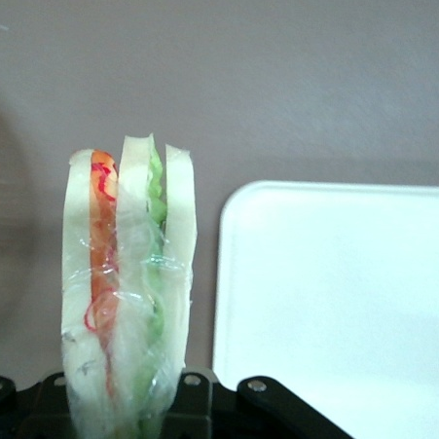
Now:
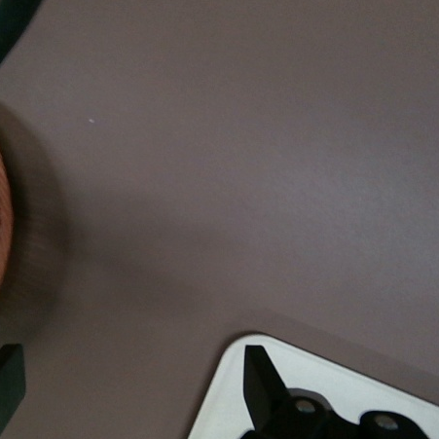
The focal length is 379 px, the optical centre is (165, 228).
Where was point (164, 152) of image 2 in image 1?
[90, 31]
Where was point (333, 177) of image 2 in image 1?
out of view
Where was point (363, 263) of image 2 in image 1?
[339, 69]
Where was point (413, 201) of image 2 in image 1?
out of view
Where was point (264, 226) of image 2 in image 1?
[220, 70]
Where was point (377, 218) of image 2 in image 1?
[338, 13]
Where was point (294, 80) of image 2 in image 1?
out of view
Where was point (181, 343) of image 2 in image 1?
hidden
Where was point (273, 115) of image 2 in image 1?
out of view
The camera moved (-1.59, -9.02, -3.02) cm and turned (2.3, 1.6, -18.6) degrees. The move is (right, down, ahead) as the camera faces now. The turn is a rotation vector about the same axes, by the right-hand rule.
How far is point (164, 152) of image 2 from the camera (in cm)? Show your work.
In image 1: (90, 31)
Lens distortion: small
Corrected for the turn = (90, 31) rotated by (-2.3, -1.6, 18.6) degrees = (144, 34)
Disparity in y = 34 - 152 = -118 px
Pixels from centre = 34 - 228 = -194 px
Depth = (focal length · move down - pixels from centre · move ahead) / disparity = (379 · (-9.02) - (-194) · (-3.02)) / (-118) = (-3418.58 - 585.88) / (-118) = -4004.46 / (-118) = 33.9 cm
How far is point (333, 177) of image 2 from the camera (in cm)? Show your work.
In image 1: out of view, so can't triangulate
Depth by eye ≈ 31.7 cm
